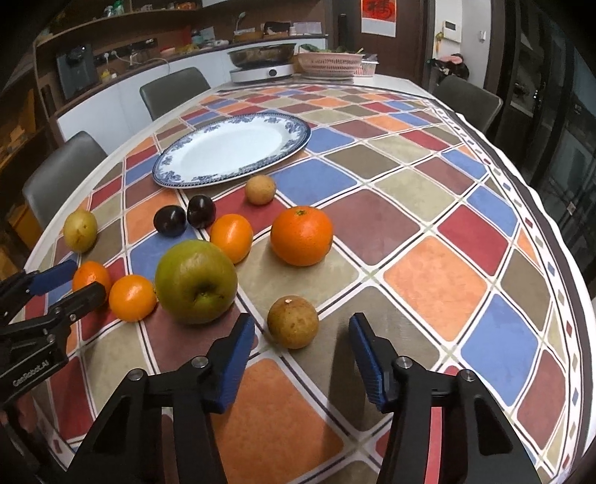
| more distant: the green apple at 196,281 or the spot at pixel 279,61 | The spot at pixel 279,61. |
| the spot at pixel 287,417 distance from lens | 97 mm. |
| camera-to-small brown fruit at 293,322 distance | 106 mm. |
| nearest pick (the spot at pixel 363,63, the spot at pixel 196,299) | The spot at pixel 196,299. |
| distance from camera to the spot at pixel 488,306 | 125 mm. |
